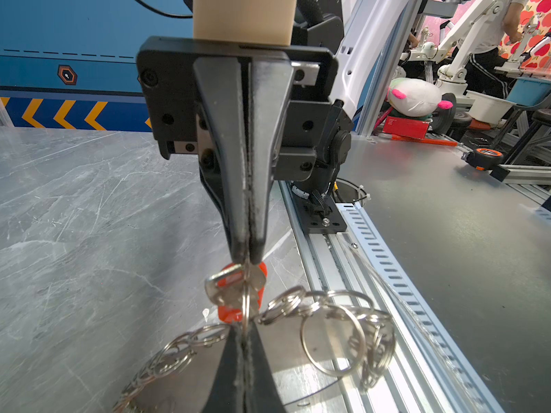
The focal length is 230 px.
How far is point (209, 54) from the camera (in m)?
0.104
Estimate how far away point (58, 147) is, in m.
0.506
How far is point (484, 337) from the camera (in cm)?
24.8
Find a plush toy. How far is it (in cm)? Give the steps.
Location: (414, 96)
Opposite edges: (387, 95), (449, 101)
Size in pixels = √((449 − 387)² + (101 − 95)²) = 62 px
Actual size ≈ 16.4 cm
Distance = focal length × actual size ÷ size in pixels = 230 × 16.4 ÷ 62 = 60.8 cm
